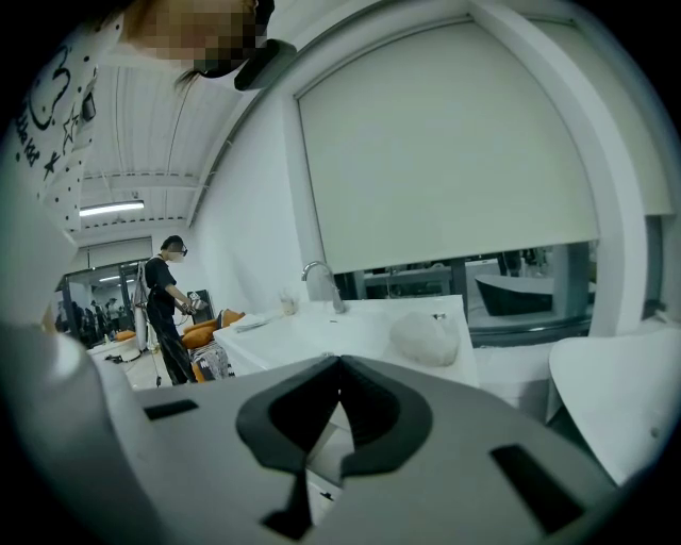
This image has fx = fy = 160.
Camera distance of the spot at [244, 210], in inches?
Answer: Looks like 48.5 inches.
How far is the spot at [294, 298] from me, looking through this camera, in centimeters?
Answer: Its depth is about 92.8 centimeters.
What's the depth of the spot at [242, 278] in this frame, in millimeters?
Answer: The camera is 1419 millimeters from the spot at [242, 278].
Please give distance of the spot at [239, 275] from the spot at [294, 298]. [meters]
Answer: I'd say 0.908 meters.
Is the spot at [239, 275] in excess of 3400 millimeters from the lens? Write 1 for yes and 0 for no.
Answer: 0
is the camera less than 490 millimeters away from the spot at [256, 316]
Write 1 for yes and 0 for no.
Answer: 0
